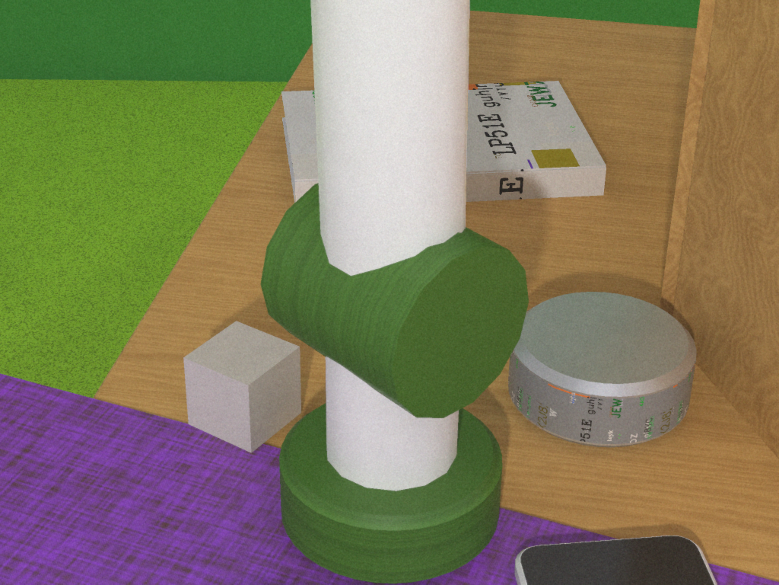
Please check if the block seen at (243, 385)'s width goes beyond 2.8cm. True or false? True.
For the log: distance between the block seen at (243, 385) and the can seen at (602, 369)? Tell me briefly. 15.9cm
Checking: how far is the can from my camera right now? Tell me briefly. Its depth is about 64.0cm.
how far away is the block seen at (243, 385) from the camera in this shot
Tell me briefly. It's roughly 62.2cm from the lens.
